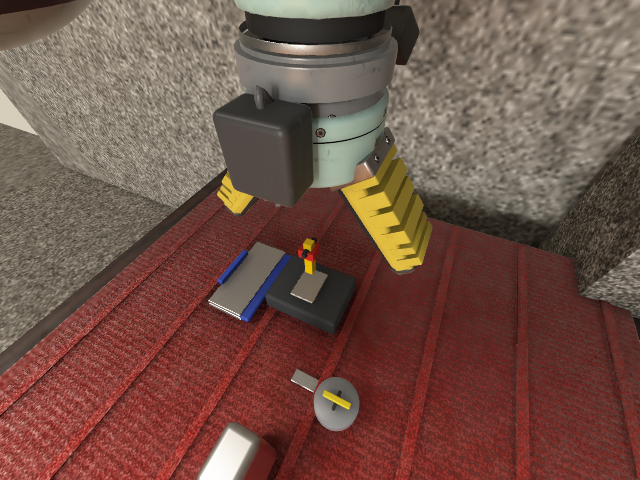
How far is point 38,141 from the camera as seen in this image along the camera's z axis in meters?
2.835

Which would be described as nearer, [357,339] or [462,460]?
[462,460]

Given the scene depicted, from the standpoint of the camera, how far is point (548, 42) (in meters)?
0.674

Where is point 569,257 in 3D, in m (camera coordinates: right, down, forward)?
(0.708, 0.050, 0.792)

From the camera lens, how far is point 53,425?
20.56 inches

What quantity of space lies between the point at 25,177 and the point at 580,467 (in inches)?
145.35

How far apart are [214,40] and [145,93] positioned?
60.5 centimetres

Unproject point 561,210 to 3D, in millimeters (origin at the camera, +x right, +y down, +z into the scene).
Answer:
(800, -98, 923)

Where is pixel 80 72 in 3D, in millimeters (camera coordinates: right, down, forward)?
(-1306, -914, 1521)

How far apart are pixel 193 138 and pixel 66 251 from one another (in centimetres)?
123.9

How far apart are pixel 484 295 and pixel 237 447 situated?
63.2 cm

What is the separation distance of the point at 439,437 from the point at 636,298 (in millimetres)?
571

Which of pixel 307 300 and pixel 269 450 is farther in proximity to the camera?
pixel 307 300

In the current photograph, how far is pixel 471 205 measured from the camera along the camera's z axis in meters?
1.051

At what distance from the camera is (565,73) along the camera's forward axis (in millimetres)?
698

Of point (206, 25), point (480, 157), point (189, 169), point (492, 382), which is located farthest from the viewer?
point (189, 169)

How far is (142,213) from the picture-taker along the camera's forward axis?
2.094 m

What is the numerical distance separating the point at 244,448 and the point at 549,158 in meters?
1.053

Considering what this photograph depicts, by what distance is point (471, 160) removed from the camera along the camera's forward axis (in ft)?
3.084

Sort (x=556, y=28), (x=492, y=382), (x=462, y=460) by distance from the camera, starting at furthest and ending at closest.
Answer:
1. (x=556, y=28)
2. (x=492, y=382)
3. (x=462, y=460)

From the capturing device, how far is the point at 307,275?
0.674 metres

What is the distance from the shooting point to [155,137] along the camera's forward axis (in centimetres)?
162.7

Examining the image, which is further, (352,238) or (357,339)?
(352,238)
